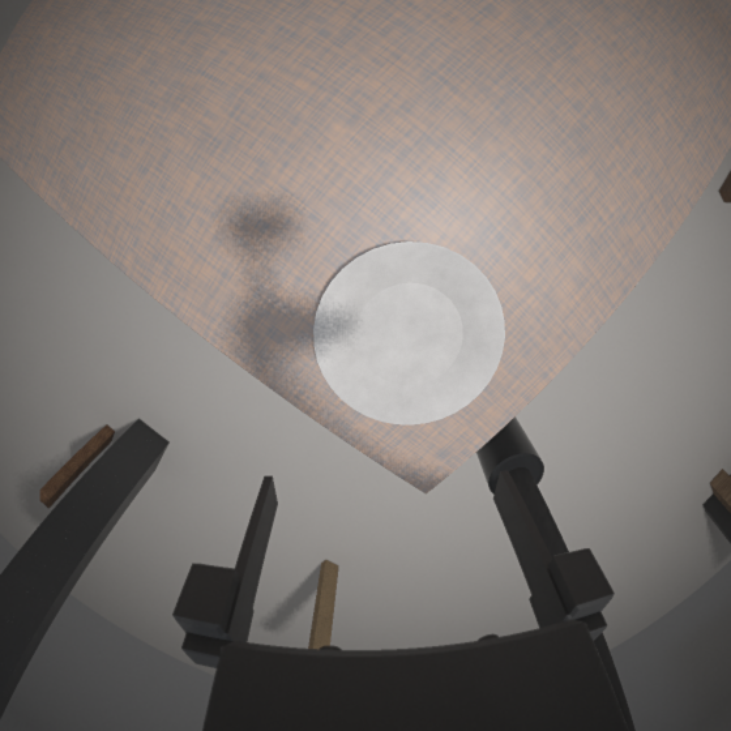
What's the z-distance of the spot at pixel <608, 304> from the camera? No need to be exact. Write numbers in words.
three hundred ninety-four millimetres

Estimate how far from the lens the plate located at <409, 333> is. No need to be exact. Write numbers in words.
four hundred eighteen millimetres

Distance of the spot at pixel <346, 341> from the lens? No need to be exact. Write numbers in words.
four hundred twenty-one millimetres

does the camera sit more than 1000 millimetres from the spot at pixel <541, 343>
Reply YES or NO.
NO

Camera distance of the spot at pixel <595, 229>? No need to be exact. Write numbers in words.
three hundred fifty-nine millimetres

